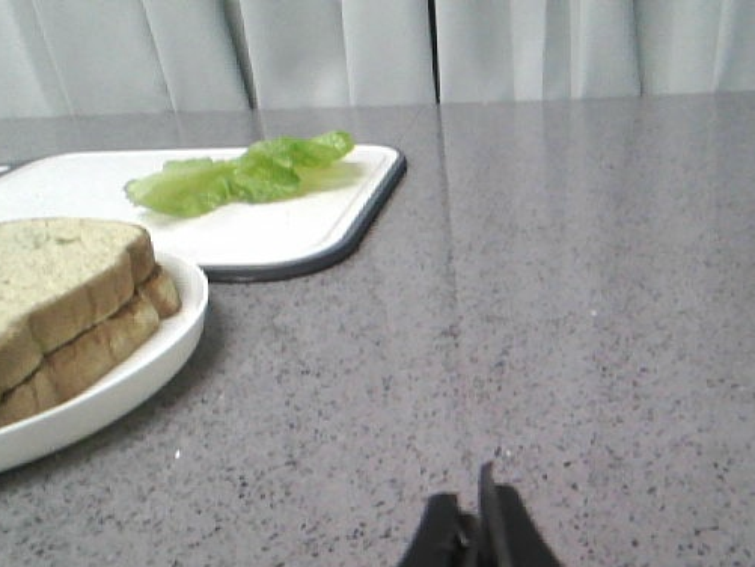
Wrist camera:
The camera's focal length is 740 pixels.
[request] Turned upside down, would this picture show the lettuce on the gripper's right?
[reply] yes
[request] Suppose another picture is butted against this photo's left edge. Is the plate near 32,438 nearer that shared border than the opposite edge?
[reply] yes
